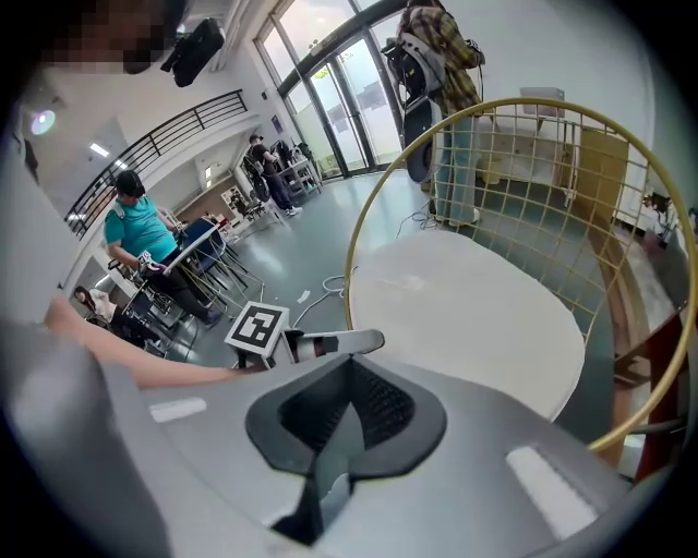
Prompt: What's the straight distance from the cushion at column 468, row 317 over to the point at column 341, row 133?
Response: 365.9 cm.

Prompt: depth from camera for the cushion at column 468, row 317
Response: 21.7 cm.

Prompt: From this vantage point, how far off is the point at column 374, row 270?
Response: 34.3 cm.

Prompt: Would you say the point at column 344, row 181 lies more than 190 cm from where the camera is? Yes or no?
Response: Yes.

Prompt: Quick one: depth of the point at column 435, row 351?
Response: 20.5 cm.

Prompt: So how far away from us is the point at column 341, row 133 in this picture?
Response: 256.9 cm.

